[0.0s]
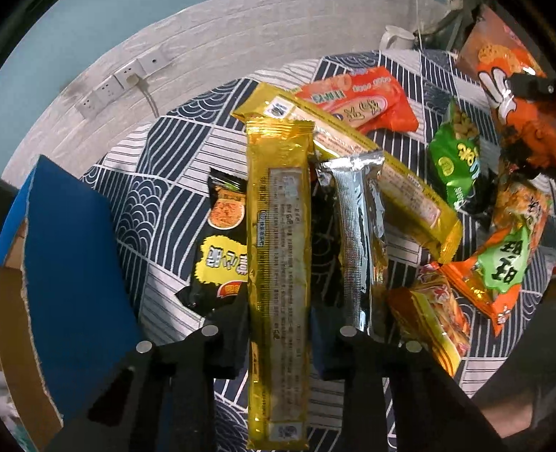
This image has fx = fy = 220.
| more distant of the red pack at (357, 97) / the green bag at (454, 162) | red pack |
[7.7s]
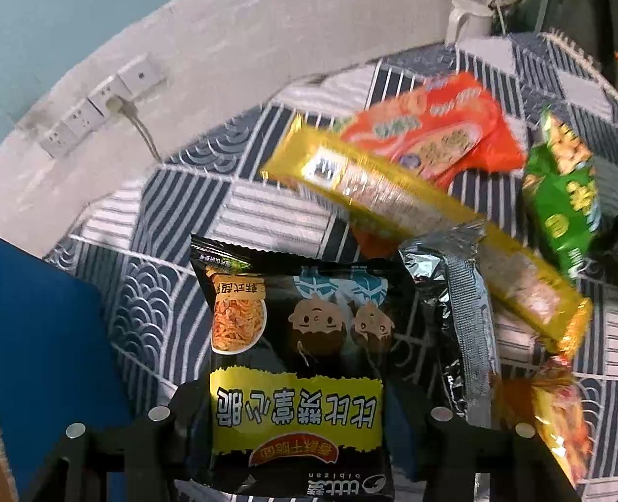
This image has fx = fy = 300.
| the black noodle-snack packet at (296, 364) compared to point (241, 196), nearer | black noodle-snack packet at (296, 364) |
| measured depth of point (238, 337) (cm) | 9.3 |
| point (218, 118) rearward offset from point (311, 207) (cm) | 52.4 |
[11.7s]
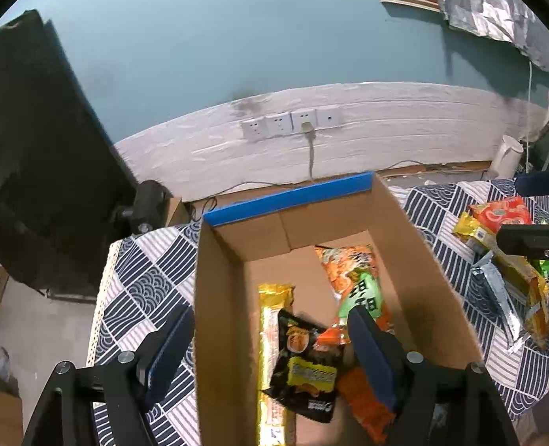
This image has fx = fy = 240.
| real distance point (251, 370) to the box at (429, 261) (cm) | 23.2 |
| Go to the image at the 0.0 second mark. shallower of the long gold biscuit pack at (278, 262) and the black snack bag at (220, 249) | long gold biscuit pack |
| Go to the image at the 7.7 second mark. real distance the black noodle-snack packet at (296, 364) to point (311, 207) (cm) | 12.1 |
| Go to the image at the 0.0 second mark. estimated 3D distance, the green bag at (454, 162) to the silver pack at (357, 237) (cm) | 13.1 |
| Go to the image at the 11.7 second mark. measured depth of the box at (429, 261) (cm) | 19.3 |
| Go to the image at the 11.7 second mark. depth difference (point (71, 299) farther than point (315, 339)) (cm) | 62.9 |
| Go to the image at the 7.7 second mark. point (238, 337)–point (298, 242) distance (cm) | 9.9 |
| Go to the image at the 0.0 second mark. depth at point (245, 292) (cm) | 10.5 |
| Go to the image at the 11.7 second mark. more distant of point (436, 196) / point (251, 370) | point (436, 196) |
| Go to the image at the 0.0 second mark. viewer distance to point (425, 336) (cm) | 8.6 |
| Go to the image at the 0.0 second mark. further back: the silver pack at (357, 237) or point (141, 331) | point (141, 331) |
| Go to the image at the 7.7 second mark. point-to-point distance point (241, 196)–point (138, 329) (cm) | 11.7 |
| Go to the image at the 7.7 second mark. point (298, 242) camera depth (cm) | 18.5 |
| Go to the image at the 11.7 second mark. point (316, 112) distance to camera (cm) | 75.1 |
